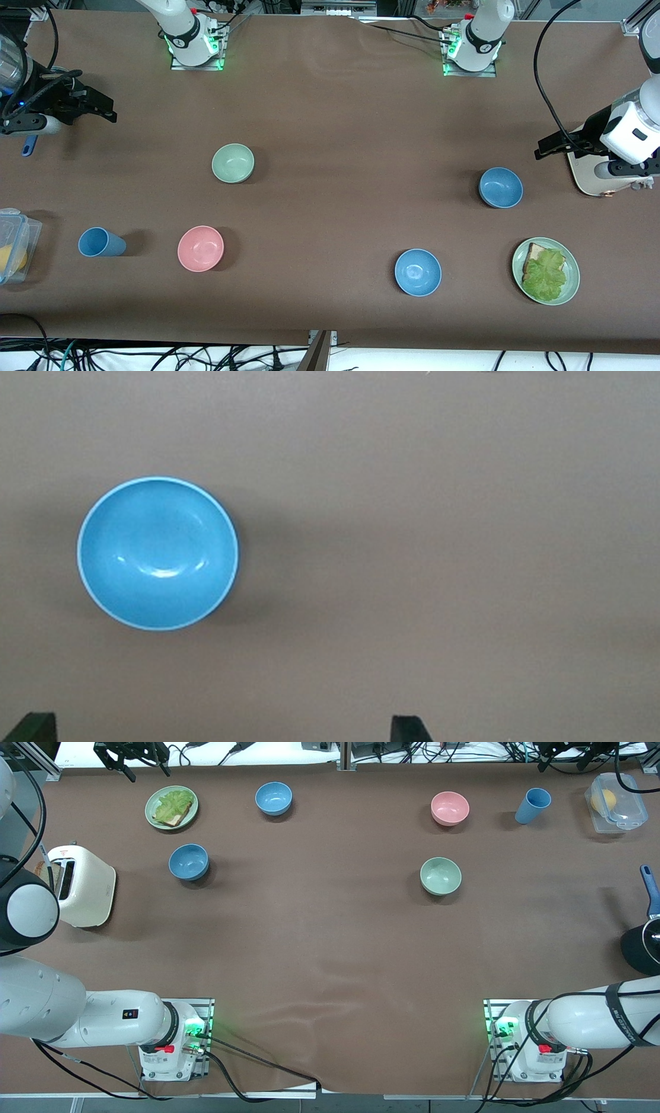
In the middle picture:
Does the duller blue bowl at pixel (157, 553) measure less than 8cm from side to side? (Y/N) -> N.
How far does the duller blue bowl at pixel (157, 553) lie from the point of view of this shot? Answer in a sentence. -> Along the camera's viewing axis, the duller blue bowl at pixel (157, 553) is 52.5cm out.
